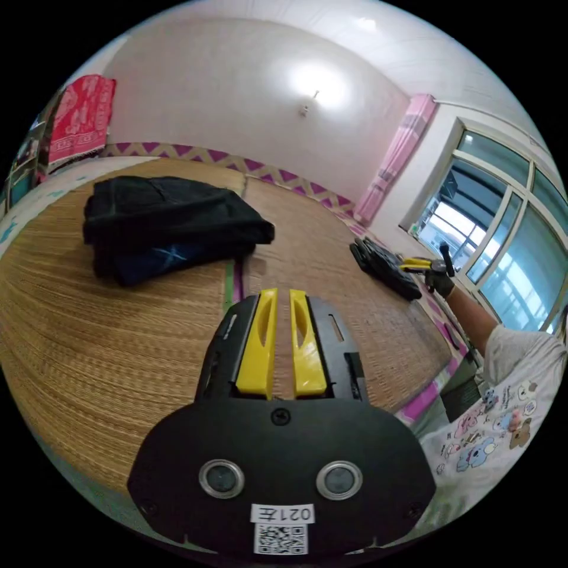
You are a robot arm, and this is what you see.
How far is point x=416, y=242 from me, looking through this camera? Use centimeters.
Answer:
128.5 cm
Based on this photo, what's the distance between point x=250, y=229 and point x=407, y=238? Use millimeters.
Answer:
1676 mm
